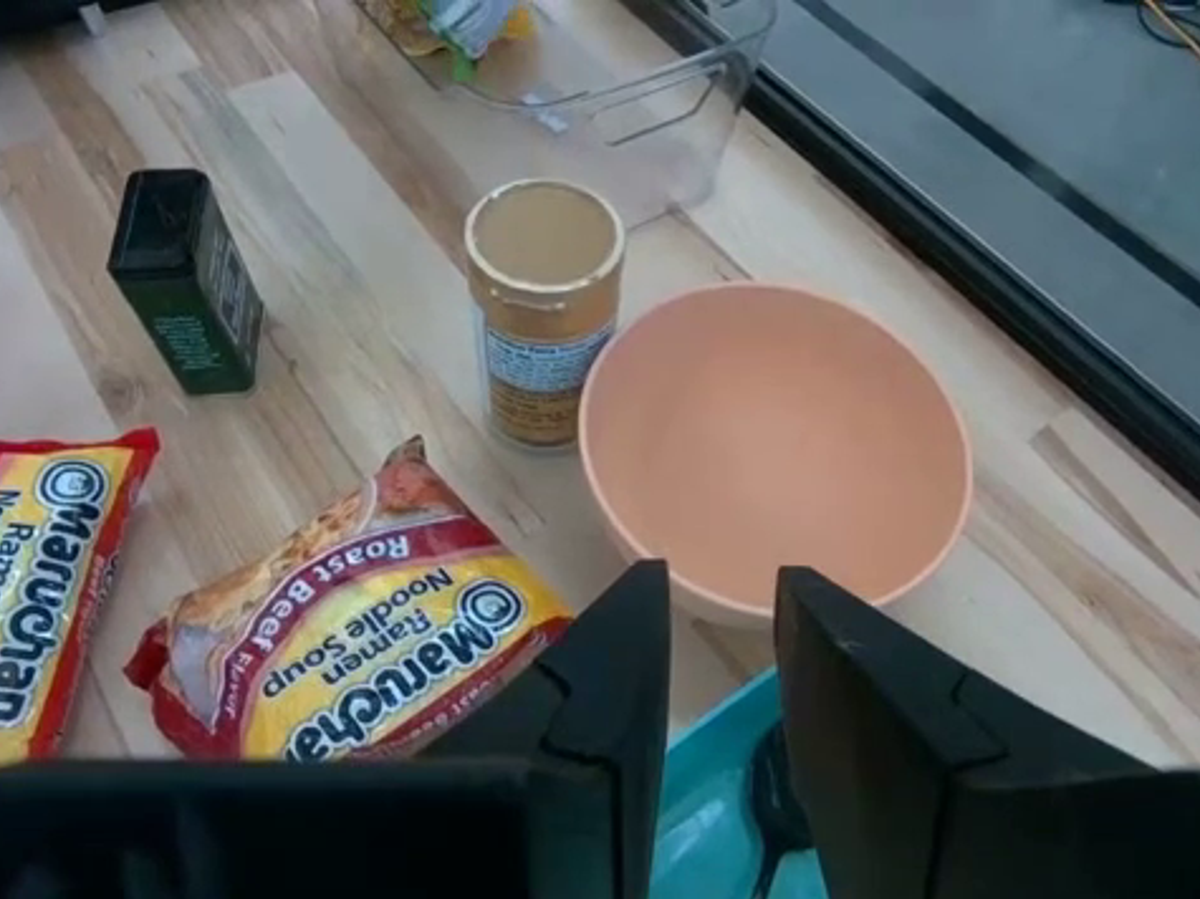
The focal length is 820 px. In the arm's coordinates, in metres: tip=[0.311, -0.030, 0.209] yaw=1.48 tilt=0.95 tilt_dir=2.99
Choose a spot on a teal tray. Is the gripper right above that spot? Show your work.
Teal tray: pixel (708, 842)
Where the gripper would land: (623, 849)
Offset right in the image ≈ 0.030 m
Offset up in the image ≈ 0.002 m
Image right, in the arm's axes = (cos(yaw), sin(yaw)) = (cos(1.48), sin(1.48)) = (0.091, 0.996)
Image up, in the arm's axes = (-sin(yaw), cos(yaw)) = (-0.996, 0.091)
Move = offset right · image right + offset up · image up = 0.030 · (0.091, 0.996) + 0.002 · (-0.996, 0.091) = (0.001, 0.030) m
Target = tip + move = (0.311, -0.030) + (0.001, 0.030) = (0.312, 0.000) m
Length of the move = √(0.001² + 0.030²) = 0.030 m
Lined up (within 0.02 m)? 0.030 ≥ 0.02, so no
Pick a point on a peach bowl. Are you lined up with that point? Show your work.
Peach bowl: pixel (776, 445)
Where the gripper would land: (623, 849)
Offset right in the image ≈ 0.064 m
Offset up in the image ≈ 0.165 m
Image right, in the arm's axes = (cos(yaw), sin(yaw)) = (cos(1.48), sin(1.48)) = (0.091, 0.996)
Image up, in the arm's axes = (-sin(yaw), cos(yaw)) = (-0.996, 0.091)
Move = offset right · image right + offset up · image up = 0.064 · (0.091, 0.996) + 0.165 · (-0.996, 0.091) = (-0.159, 0.079) m
Target = tip + move = (0.311, -0.030) + (-0.159, 0.079) = (0.152, 0.049) m
Length of the move = √((-0.159)² + 0.079²) = 0.178 m
Lined up (within 0.02 m)? 0.178 ≥ 0.02, so no
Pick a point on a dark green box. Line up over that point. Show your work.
Dark green box: pixel (180, 276)
Where the gripper would land: (623, 849)
Offset right in the image ≈ -0.179 m
Offset up in the image ≈ 0.184 m
Image right, in the arm's axes = (cos(yaw), sin(yaw)) = (cos(1.48), sin(1.48)) = (0.091, 0.996)
Image up, in the arm's axes = (-sin(yaw), cos(yaw)) = (-0.996, 0.091)
Move = offset right · image right + offset up · image up = -0.179 · (0.091, 0.996) + 0.184 · (-0.996, 0.091) = (-0.200, -0.162) m
Target = tip + move = (0.311, -0.030) + (-0.200, -0.162) = (0.111, -0.192) m
Length of the move = √((-0.200)² + (-0.162)²) = 0.257 m
Lined up before the move (within 0.02 m)? 0.257 ≥ 0.02, so no
